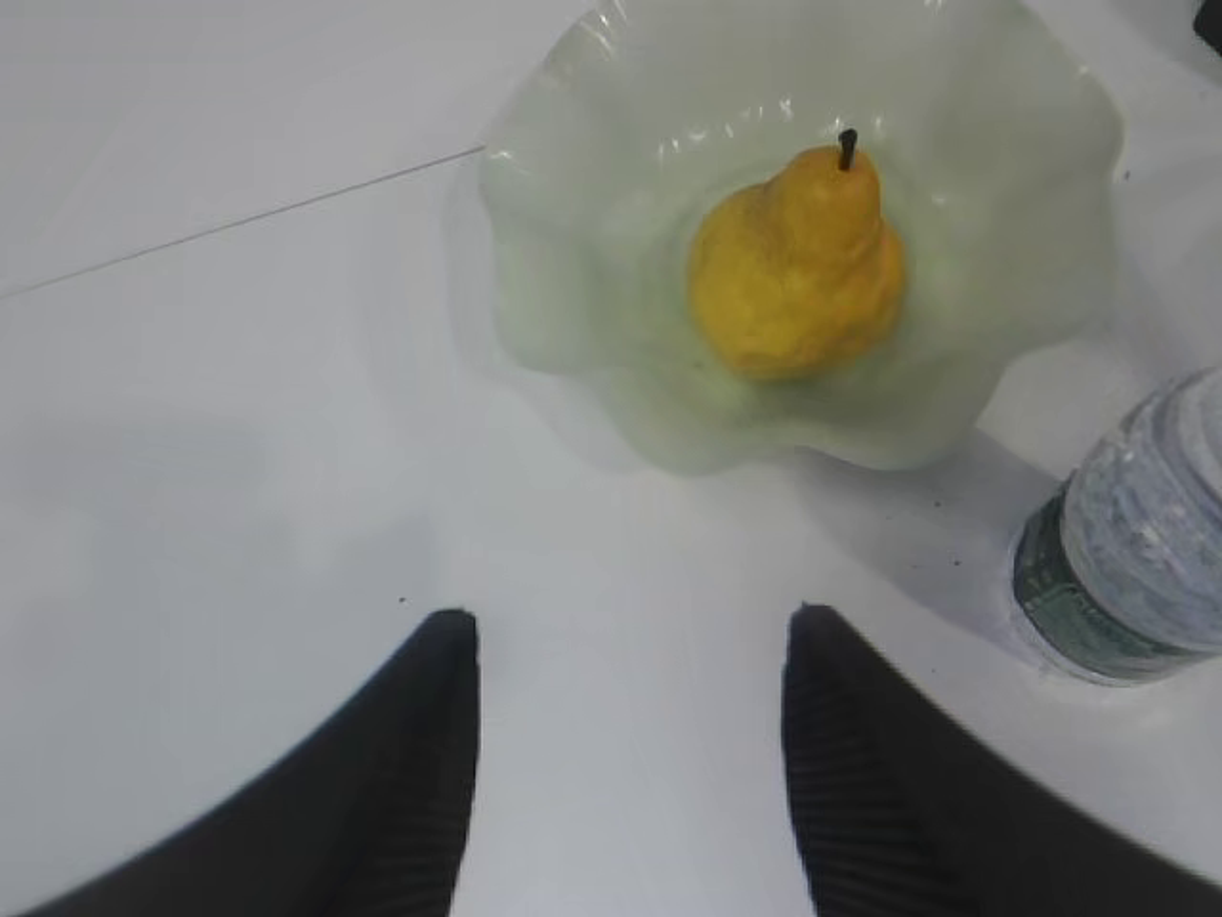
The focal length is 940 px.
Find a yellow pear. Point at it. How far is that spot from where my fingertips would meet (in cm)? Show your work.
Where the fingertips would meet: at (629, 675), depth ≈ 12.0 cm
Yellow pear: at (795, 266), depth ≈ 30.0 cm
Ahead = object depth − fingertip depth = 30.0 − 12.0 = 18.0 cm
Right of the fingertips ≈ 5.6 cm
Down from the fingertips ≈ -8.3 cm
Total distance = √(ahead² + right² + down²) = √(18.0² + 5.6² + (-8.3)²) = 20.6 cm
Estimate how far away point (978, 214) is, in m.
0.355
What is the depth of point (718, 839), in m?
0.301
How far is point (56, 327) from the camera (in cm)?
42.8
